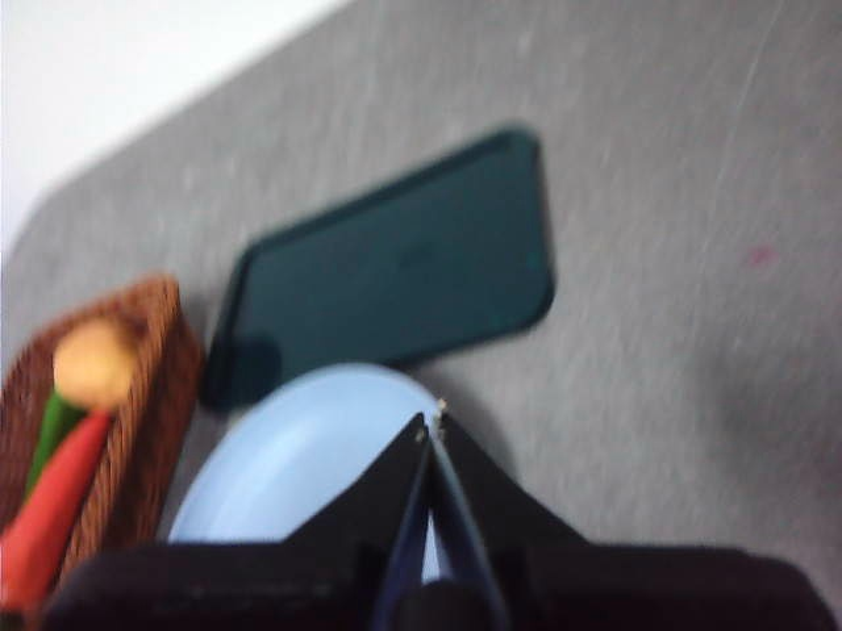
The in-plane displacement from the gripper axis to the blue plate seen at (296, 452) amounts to 0.079 m left and 0.128 m down.
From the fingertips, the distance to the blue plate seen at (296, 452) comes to 0.240 m.
